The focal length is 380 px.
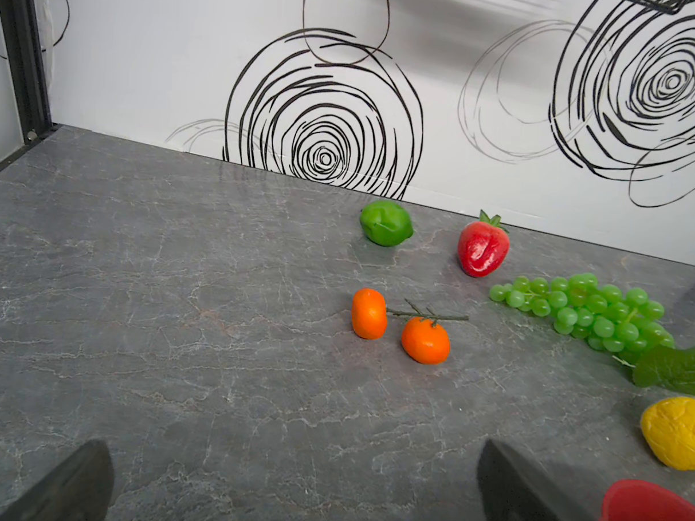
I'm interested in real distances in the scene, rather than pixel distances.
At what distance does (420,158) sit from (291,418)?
0.467m

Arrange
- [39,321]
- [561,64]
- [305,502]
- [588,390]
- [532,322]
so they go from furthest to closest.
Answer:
1. [561,64]
2. [532,322]
3. [588,390]
4. [39,321]
5. [305,502]

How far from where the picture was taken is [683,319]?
1.950ft

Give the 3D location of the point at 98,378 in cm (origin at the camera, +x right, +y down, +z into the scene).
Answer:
(-18.0, 7.9, 25.9)

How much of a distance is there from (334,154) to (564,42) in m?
0.348

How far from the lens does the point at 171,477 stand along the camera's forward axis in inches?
9.18

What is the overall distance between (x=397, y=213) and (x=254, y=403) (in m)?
0.285

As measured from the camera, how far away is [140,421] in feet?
0.818

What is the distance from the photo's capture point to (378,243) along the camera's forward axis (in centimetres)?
50.4

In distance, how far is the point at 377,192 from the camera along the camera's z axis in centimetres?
66.0

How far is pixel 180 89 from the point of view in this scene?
0.534 meters

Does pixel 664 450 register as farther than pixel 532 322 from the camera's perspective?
No

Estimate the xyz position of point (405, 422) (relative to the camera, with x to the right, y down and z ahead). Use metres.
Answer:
(0.043, 0.119, 0.321)

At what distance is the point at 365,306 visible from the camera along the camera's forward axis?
352 mm

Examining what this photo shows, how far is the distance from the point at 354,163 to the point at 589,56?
1.160 feet

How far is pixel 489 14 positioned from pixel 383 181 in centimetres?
25.8

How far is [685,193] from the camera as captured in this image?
28.20 inches

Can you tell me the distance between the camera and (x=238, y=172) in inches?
21.11

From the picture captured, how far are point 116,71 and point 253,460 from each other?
1.756 ft

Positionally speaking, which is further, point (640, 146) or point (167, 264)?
point (640, 146)

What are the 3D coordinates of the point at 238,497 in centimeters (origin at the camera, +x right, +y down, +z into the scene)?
(-6.9, 13.7, 23.9)

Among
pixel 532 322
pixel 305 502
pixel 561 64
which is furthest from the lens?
pixel 561 64
